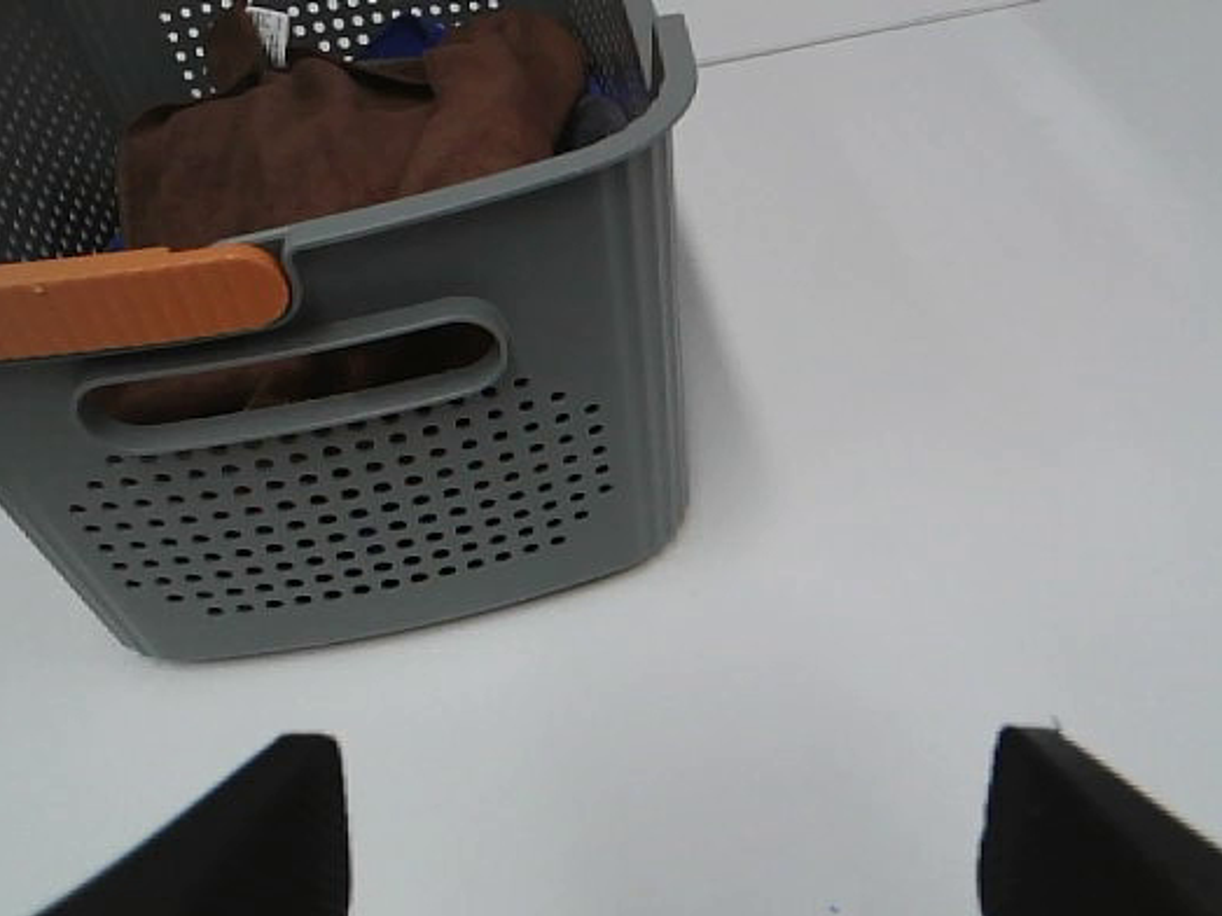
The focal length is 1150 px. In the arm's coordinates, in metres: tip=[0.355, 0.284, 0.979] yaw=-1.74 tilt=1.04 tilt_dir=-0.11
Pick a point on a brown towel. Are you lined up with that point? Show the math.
Brown towel: at (349, 141)
Spot straight below the gripper: below the picture
Gap right in the picture ≈ -0.136 m
Gap up in the picture ≈ 0.351 m
Picture right, in the arm's axes = (cos(yaw), sin(yaw)) = (cos(-1.74), sin(-1.74)) = (-0.168, -0.986)
Picture up, in the arm's axes = (-sin(yaw), cos(yaw)) = (0.986, -0.168)
Move = gap right · picture right + gap up · picture up = -0.136 · (-0.168, -0.986) + 0.351 · (0.986, -0.168) = (0.369, 0.075) m
New position = tip + move = (0.355, 0.284) + (0.369, 0.075) = (0.724, 0.359) m
Length of the move = √(0.369² + 0.075²) = 0.377 m
Lined up (within 0.02 m)? 0.377 ≥ 0.02, so no
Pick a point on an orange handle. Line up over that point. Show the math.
Orange handle: at (106, 300)
Spot straight below the gripper: below the picture
Gap right in the picture ≈ -0.145 m
Gap up in the picture ≈ 0.172 m
Picture right, in the arm's axes = (cos(yaw), sin(yaw)) = (cos(-1.74), sin(-1.74)) = (-0.168, -0.986)
Picture up, in the arm's axes = (-sin(yaw), cos(yaw)) = (0.986, -0.168)
Move = gap right · picture right + gap up · picture up = -0.145 · (-0.168, -0.986) + 0.172 · (0.986, -0.168) = (0.194, 0.114) m
New position = tip + move = (0.355, 0.284) + (0.194, 0.114) = (0.549, 0.398) m
Length of the move = √(0.194² + 0.114²) = 0.225 m
Lined up before moving (within 0.02 m)? 0.225 ≥ 0.02, so no
